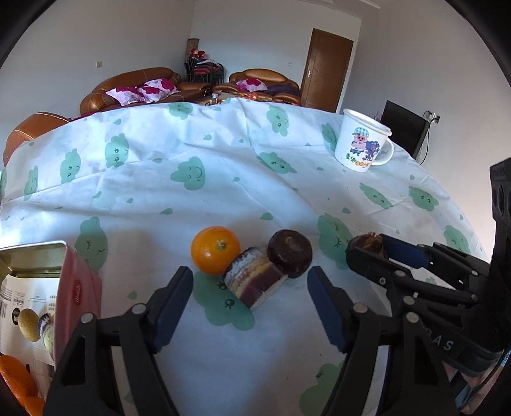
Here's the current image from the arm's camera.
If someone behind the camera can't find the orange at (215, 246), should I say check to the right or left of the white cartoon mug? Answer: Left
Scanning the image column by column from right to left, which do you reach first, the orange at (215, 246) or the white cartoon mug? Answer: The white cartoon mug
